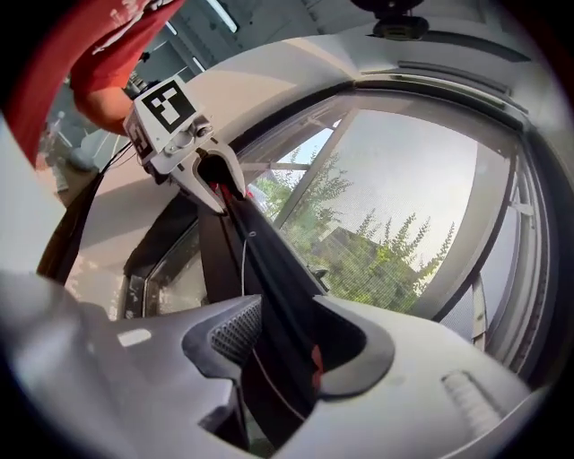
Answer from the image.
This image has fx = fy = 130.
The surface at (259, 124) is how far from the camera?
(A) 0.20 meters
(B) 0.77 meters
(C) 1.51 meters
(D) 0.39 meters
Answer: D
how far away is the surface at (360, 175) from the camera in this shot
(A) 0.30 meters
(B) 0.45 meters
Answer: B
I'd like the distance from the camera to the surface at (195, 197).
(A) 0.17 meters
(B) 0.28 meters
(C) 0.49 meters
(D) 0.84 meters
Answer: A
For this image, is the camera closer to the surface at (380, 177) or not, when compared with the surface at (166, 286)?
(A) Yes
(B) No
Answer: A
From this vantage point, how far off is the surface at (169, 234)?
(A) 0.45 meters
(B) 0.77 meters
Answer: A
